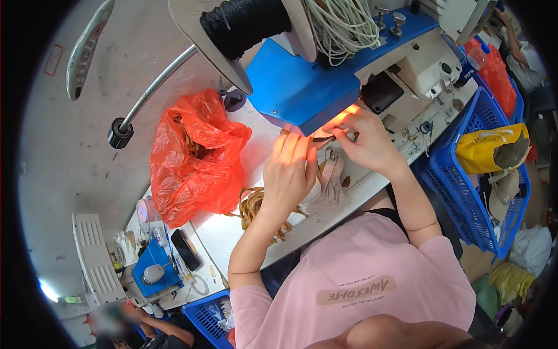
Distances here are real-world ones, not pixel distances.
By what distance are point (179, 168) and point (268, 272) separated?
58.5 cm

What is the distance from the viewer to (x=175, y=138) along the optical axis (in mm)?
393

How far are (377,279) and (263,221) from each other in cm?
20.7

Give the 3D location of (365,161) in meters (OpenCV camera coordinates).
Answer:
(0.098, -0.017, 0.221)

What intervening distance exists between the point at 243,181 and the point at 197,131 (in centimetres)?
20.3

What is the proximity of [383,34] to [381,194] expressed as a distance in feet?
1.519

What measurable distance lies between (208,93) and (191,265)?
58.7cm

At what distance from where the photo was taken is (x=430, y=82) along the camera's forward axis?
215 mm

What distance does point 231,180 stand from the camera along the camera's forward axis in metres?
0.424

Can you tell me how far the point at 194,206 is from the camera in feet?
1.558

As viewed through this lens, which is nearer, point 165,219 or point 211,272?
point 165,219

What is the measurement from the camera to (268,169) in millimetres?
260

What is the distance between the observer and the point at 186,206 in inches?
16.99

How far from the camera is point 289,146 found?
254 mm

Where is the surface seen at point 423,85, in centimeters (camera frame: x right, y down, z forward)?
(22.8, -15.4, 21.8)

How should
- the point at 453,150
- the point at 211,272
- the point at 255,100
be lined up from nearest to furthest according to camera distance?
1. the point at 255,100
2. the point at 453,150
3. the point at 211,272

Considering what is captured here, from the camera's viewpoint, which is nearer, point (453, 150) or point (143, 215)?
point (453, 150)

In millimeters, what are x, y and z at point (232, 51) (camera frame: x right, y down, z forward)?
(-37, -76, 88)

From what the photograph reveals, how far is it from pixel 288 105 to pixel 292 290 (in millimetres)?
294

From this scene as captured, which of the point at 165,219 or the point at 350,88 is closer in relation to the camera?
the point at 350,88

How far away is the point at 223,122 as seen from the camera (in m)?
0.424

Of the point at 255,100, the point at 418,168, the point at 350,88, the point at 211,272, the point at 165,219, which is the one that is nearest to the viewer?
the point at 350,88

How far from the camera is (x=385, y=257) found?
255 mm
